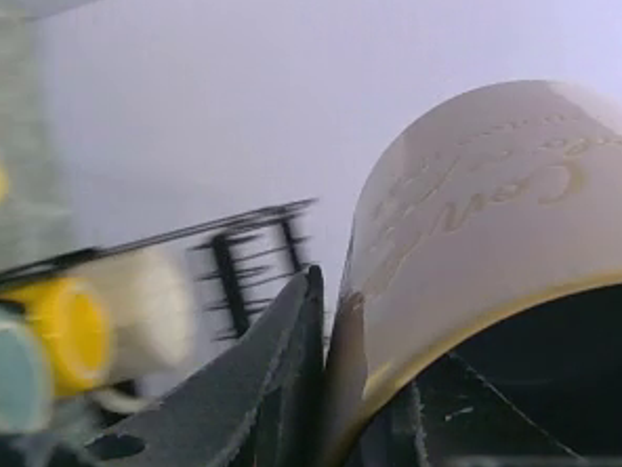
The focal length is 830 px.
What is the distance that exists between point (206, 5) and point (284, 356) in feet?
2.715

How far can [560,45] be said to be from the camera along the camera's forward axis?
808 mm

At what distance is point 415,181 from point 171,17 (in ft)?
2.645

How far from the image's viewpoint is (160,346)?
66.7 centimetres

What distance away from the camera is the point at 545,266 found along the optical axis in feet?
0.298

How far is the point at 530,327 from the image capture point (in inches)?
6.83

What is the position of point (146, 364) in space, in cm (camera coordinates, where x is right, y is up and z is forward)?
(-12.9, -10.3, 67.0)

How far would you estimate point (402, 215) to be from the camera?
0.420 ft

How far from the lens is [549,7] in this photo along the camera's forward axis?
0.810 metres

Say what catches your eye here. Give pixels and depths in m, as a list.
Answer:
- mug (564, 215): 0.101 m

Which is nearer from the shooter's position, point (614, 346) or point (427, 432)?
point (427, 432)

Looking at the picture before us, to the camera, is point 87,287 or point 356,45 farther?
point 356,45

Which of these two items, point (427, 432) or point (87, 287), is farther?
point (87, 287)

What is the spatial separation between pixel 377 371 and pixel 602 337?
9.3 centimetres

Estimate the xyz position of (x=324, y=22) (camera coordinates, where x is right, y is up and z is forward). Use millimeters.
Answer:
(15, 222, 857)

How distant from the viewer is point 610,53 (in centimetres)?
79.8

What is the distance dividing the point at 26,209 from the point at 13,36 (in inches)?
7.41

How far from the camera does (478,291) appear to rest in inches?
3.68
